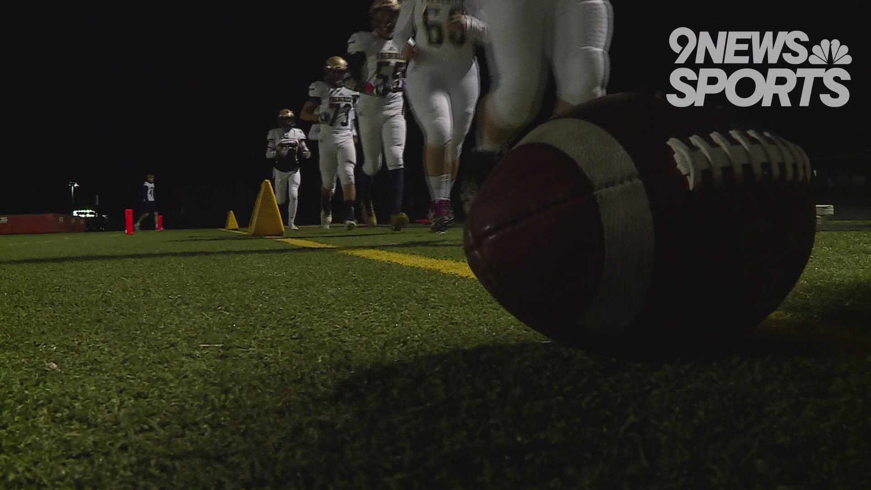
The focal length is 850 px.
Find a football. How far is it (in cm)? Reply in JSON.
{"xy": [643, 227], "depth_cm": 59.3}
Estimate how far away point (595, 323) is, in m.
0.604
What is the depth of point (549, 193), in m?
0.610
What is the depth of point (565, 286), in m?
0.601
